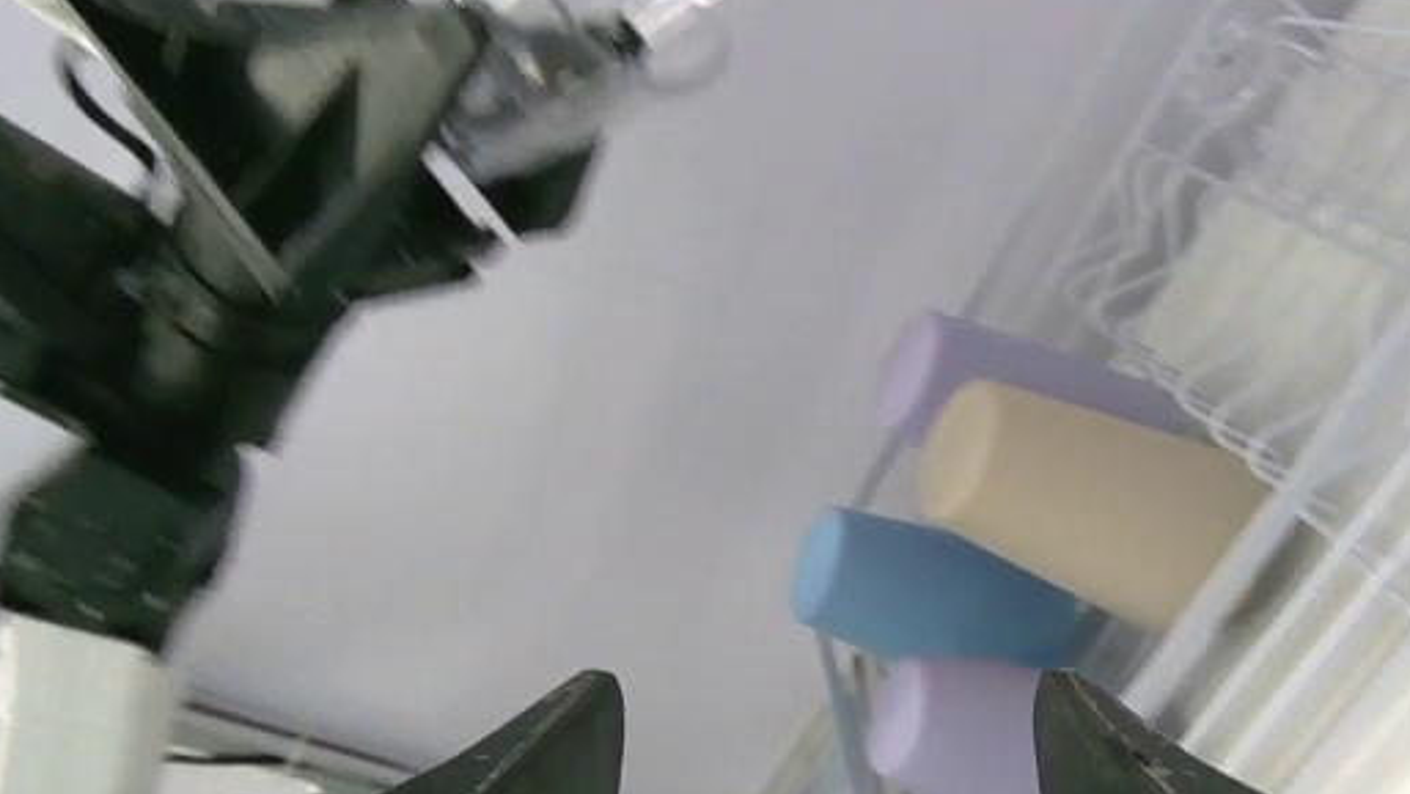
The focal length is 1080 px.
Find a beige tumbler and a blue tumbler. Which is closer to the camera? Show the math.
Beige tumbler: at (1120, 509), depth ≈ 42.1 cm
Blue tumbler: at (894, 589), depth ≈ 51.4 cm
Compare the depths: 42.1 < 51.4
Answer: beige tumbler
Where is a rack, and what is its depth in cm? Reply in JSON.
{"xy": [1394, 218], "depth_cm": 47.3}
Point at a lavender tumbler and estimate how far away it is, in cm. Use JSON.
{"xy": [949, 734], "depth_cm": 44.0}
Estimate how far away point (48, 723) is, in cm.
38.6
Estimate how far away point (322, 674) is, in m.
0.80
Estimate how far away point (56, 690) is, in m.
0.38
